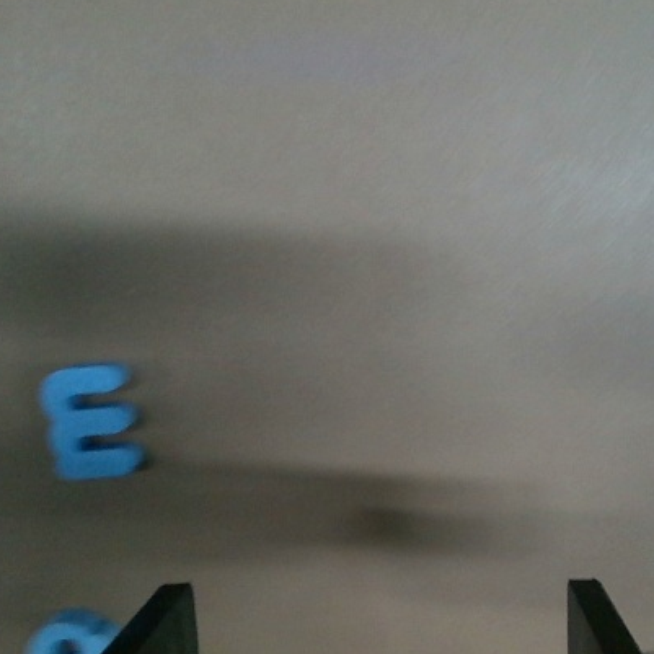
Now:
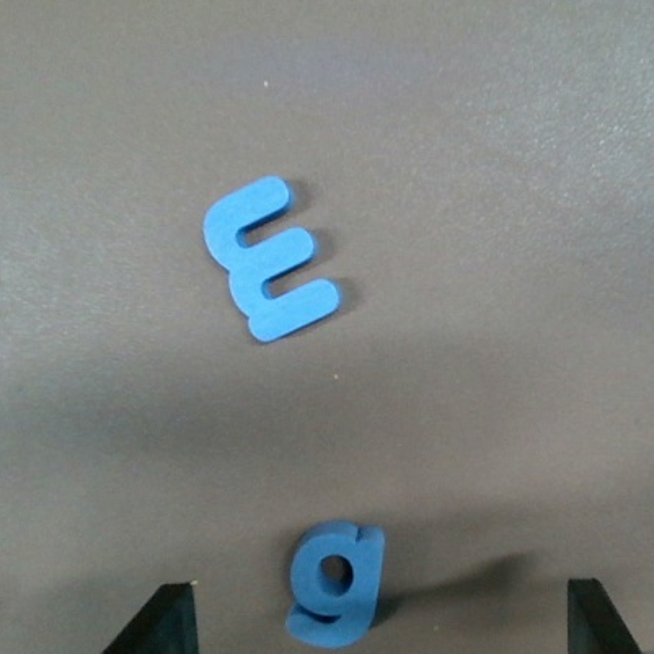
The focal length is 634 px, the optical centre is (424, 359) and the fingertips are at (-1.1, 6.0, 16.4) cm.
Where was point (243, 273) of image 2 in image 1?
[63, 427]
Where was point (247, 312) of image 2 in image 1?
[55, 457]
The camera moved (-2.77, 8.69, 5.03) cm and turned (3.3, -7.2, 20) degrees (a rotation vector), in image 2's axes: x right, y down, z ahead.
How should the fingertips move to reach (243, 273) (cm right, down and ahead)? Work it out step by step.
Same point in image 1: (63, 427)
Lens distortion: small
Corrected for the turn = (63, 427) rotated by (-3.3, 7.2, -20) degrees = (205, 560)
Disparity in y = 560 - 273 = 287 px
Pixels from centre = 560 - 359 = 201 px
Depth = (focal length * move down - pixels from centre * move ahead) / disparity = (634 * 8.69 - 201 * 5.03) / 287 = (5509.46 - 1011.03) / 287 = 4498.43 / 287 = 15.7 cm
Right of the camera = (x - centre x) * depth / focal length = (243 - 424) * 15.7 / 634 = -4.5 cm
Down from the camera = (y - centre y) * depth / focal length = (273 - 359) * 15.7 / 634 = -2.1 cm
From the fingertips = (right, down, depth) - fingertips = (-4.5, -2.1, 15.7) - (-1.1, 6.0, 16.4) = (-3.4, -8.1, -0.7) cm
Between the fingers? no
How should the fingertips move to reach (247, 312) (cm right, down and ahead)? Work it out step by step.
Same point in image 1: (55, 457)
Lens distortion: small
Corrected for the turn = (55, 457) rotated by (-3.3, 7.2, -20) degrees = (207, 590)
Disparity in y = 590 - 312 = 278 px
Pixels from centre = 590 - 359 = 231 px
Depth = (focal length * move down - pixels from centre * move ahead) / disparity = (634 * 8.69 - 231 * 5.03) / 278 = (5509.46 - 1161.93) / 278 = 4347.53 / 278 = 15.6 cm
Right of the camera = (x - centre x) * depth / focal length = (247 - 424) * 15.6 / 634 = -4.4 cm
Down from the camera = (y - centre y) * depth / focal length = (312 - 359) * 15.6 / 634 = -1.2 cm
From the fingertips = (right, down, depth) - fingertips = (-4.4, -1.2, 15.6) - (-1.1, 6.0, 16.4) = (-3.3, -7.2, -0.8) cm
Between the fingers? no
